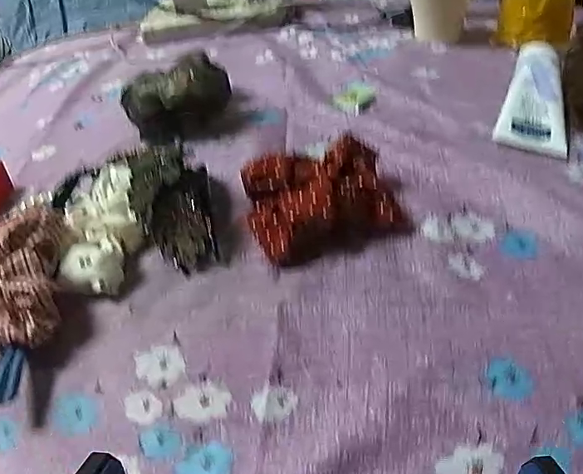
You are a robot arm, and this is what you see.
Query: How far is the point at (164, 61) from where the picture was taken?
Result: About 57.1 cm
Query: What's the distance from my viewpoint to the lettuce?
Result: I don't see the lettuce anywhere in the frame.
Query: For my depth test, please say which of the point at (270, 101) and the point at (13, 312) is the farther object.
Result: The point at (270, 101)
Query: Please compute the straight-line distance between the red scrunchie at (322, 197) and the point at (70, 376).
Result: About 17.1 cm
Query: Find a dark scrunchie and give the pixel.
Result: (181, 97)
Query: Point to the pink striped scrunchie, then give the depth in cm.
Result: (15, 276), 26.6 cm
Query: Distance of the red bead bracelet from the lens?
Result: I don't see any red bead bracelet in this image.
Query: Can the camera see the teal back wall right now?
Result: No
